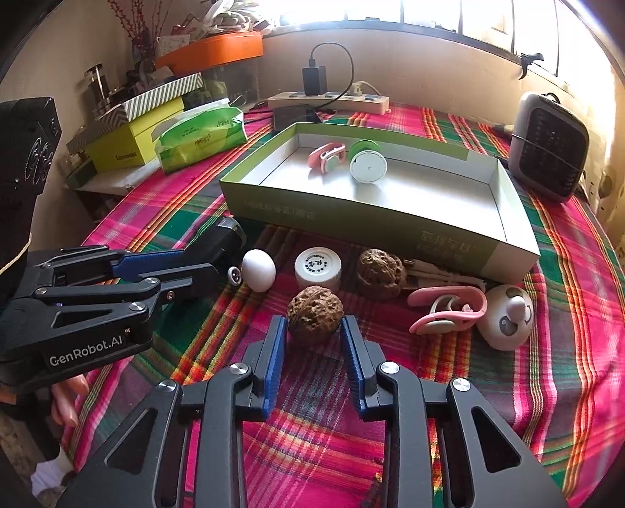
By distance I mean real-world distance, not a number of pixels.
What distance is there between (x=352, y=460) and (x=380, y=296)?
87 mm

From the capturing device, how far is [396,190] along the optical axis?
8.06 inches

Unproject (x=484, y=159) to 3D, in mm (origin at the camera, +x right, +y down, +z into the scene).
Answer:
(183, -109, 188)

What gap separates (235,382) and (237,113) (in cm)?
35.5

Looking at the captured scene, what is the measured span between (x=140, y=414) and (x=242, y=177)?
0.644 feet

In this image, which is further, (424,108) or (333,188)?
(424,108)

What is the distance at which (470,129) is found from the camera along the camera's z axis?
1.143 feet

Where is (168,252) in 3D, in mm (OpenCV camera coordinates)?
(-100, -7, 147)

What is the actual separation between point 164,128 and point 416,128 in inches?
15.26

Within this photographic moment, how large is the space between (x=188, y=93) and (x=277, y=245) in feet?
1.913

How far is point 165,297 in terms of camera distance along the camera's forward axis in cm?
10.5

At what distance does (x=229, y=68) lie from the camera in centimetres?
41.2

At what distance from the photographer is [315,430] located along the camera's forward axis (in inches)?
3.74

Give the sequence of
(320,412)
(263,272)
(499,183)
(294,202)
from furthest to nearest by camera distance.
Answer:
(499,183), (294,202), (263,272), (320,412)

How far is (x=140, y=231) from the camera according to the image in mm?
209

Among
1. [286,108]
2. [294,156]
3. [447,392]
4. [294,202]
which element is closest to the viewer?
[447,392]

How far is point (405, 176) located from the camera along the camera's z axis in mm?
219

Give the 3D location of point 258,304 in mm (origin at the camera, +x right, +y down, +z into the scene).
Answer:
(-32, 26, 144)

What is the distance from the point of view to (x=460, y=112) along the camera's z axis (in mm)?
415

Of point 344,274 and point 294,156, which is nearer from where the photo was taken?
point 344,274

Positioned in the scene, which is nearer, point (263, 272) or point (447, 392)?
point (447, 392)

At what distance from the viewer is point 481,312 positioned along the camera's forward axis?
106 millimetres

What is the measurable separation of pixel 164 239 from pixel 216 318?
0.367 ft
